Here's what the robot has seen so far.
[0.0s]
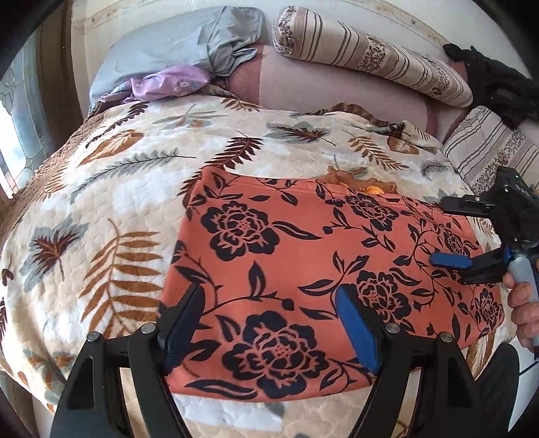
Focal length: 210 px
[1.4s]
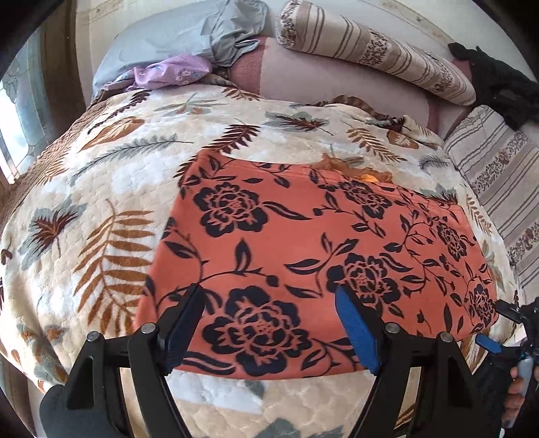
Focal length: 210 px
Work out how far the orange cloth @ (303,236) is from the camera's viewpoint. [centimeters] approximately 19.7 cm
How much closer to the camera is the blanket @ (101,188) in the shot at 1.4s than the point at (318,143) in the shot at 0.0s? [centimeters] 16.7 cm
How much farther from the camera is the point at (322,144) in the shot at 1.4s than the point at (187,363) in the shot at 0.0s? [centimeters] 24.3 cm
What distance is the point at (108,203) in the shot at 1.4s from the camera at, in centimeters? approximately 21.1 cm
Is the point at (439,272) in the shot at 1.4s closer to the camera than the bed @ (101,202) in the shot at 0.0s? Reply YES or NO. YES
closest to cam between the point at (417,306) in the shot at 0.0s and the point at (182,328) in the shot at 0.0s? the point at (182,328) in the shot at 0.0s
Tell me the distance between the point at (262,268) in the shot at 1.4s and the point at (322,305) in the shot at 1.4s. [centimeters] approximately 5.9 cm
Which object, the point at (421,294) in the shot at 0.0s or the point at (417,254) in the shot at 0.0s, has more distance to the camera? the point at (417,254) in the shot at 0.0s
